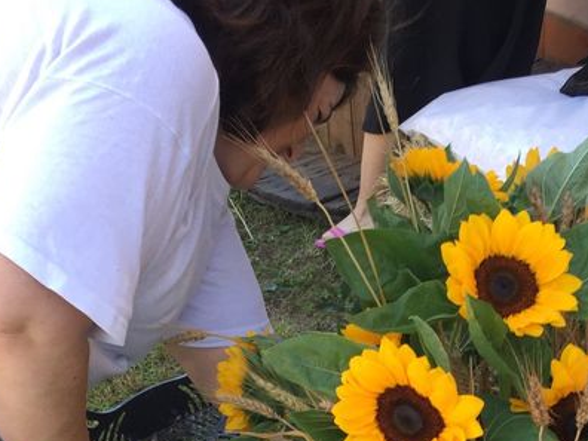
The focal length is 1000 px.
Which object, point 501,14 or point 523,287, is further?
point 501,14

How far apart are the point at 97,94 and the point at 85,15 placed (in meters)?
0.10

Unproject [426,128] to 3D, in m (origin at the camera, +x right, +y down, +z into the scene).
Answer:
(0.29, -0.20, 2.17)

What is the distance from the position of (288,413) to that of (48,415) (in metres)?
0.27

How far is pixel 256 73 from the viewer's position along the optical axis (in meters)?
1.03

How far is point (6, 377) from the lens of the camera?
87 cm

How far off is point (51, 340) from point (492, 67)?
2117mm

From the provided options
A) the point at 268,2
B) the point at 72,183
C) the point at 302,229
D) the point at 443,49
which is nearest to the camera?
the point at 72,183

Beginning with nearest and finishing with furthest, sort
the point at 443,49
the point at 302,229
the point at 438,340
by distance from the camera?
the point at 438,340 < the point at 443,49 < the point at 302,229

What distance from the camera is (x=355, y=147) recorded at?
135 inches

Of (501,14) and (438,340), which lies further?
(501,14)

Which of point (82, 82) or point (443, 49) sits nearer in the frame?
point (82, 82)

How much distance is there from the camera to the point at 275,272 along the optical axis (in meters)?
3.03

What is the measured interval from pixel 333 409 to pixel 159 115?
1.13ft

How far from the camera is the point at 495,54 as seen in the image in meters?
2.81

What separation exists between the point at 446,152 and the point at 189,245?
0.30 metres

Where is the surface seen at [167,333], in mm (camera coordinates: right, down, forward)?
(-155, 138, 1236)

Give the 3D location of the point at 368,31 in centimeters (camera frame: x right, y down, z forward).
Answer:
(8, -21, 110)

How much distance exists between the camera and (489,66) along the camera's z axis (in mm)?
2784

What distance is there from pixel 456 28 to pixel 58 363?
78.7 inches

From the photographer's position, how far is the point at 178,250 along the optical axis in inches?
40.6

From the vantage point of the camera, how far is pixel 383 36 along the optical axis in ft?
3.80

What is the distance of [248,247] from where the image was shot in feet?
10.5
